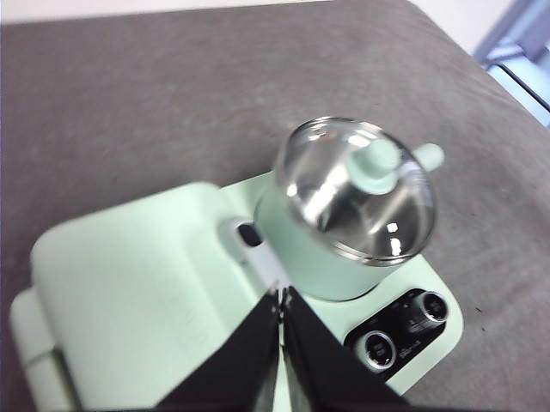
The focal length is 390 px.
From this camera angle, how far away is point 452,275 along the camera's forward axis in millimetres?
510

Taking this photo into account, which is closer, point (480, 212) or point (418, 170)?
point (418, 170)

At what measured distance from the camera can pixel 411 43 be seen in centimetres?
84.8

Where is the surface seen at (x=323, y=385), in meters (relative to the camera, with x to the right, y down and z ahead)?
(0.008, 0.033, 0.072)

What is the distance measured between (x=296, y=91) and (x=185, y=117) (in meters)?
0.20

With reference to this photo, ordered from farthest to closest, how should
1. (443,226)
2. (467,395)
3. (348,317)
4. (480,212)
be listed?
1. (480,212)
2. (443,226)
3. (467,395)
4. (348,317)

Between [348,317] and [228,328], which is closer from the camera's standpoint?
[228,328]

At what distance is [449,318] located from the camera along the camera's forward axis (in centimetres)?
40.3

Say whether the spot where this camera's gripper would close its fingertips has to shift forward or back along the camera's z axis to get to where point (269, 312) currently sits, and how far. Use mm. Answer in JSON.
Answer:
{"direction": "back", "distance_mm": 21}

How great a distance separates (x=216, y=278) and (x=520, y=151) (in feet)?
2.16

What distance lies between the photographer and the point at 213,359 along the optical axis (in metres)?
0.08

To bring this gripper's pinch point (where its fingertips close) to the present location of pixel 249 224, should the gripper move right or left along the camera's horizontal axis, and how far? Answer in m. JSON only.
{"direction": "left", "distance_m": 0.027}

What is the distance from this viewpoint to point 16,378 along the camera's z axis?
31.7 cm

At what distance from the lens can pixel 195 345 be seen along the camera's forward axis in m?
0.29

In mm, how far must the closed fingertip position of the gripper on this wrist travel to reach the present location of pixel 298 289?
254

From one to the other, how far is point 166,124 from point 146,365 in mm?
328

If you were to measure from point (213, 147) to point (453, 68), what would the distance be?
0.60 metres

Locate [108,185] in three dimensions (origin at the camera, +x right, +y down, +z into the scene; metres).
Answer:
(-0.192, -0.023, 0.435)

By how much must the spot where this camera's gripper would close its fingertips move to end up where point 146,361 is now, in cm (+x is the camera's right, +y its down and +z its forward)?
(-9.5, 7.9, 15.1)

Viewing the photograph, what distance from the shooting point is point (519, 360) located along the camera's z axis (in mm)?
467

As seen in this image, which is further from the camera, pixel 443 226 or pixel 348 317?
pixel 443 226

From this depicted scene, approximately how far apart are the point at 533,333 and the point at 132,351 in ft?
1.58

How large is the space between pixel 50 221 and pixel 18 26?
0.32 metres

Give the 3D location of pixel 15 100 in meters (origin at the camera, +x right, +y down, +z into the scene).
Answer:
(-0.317, -0.126, 0.465)

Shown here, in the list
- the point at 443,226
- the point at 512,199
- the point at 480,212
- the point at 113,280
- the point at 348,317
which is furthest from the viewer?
the point at 512,199

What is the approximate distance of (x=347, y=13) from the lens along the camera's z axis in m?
0.84

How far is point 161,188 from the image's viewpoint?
1.488ft
